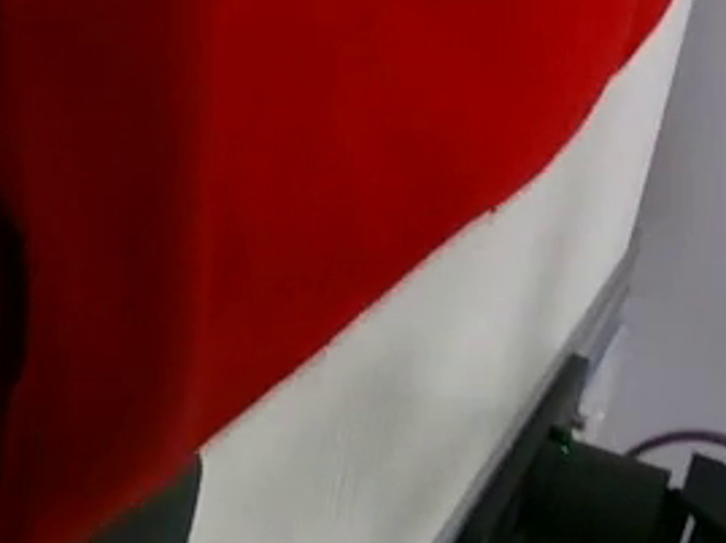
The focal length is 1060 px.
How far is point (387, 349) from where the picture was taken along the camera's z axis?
0.224m

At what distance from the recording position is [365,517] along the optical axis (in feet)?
0.812

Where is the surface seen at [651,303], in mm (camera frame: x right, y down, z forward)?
(210, 23, 753)

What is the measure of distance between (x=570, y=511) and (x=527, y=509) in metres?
0.020

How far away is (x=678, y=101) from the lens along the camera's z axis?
0.710m

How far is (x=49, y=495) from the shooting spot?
8.9 cm

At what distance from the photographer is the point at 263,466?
0.570ft

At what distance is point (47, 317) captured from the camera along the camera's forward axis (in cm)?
8.1

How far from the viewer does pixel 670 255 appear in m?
0.738

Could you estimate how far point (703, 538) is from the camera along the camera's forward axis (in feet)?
1.434

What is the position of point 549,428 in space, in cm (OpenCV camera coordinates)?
(8.4, 7.0, 46.8)

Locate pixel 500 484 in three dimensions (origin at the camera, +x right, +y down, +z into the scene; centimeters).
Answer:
(5.5, 8.5, 41.8)

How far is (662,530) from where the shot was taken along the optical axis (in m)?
0.448

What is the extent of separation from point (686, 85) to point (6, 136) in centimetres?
68.4
